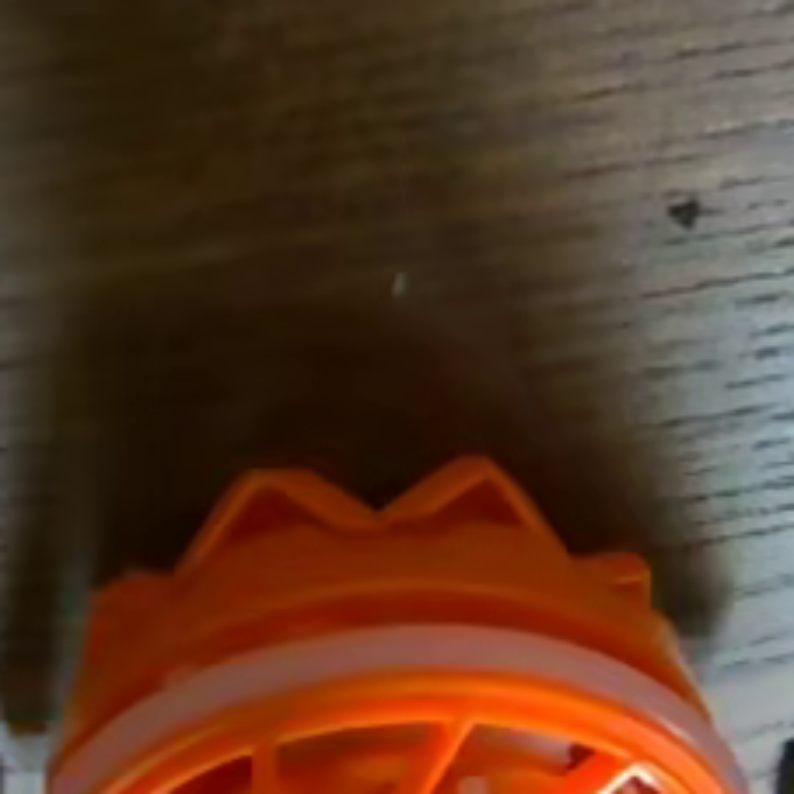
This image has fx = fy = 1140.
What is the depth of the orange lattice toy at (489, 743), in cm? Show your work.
Actual span ≈ 4.5 cm
Edge pixels: (61, 743), (722, 743)
Apparent span = 722 - 61 = 661 px
Distance = focal length × actual span / apparent span = 1140 × 4.5 / 661 = 7.8 cm
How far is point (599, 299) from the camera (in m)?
0.08
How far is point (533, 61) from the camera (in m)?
0.07
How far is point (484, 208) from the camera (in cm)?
7.7
